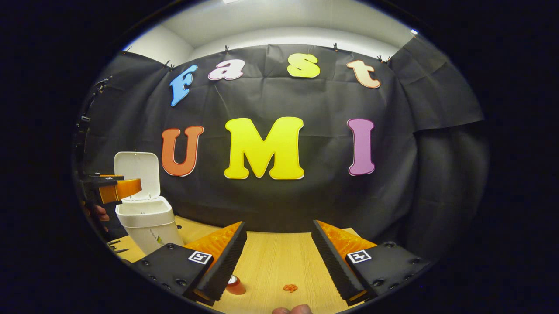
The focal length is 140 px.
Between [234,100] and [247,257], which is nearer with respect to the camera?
[247,257]

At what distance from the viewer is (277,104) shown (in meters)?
0.62

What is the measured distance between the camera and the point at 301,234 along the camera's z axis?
2.186 ft

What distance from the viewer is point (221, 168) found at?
2.016 ft

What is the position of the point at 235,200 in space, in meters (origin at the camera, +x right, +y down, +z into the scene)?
(-0.224, 0.216, 0.629)

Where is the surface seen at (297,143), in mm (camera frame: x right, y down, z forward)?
(68, -90, 603)

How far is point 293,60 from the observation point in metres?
0.63

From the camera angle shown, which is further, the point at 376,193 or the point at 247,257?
the point at 376,193

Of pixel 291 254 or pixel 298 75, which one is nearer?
pixel 291 254

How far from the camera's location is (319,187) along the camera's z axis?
0.61 m

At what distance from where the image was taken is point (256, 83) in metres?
0.63

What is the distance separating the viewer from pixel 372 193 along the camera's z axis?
2.019 ft

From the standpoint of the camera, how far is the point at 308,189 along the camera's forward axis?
1.995 ft

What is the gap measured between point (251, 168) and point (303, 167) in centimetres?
23.1

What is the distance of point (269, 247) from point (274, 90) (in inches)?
34.46

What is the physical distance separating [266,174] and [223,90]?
0.57 m
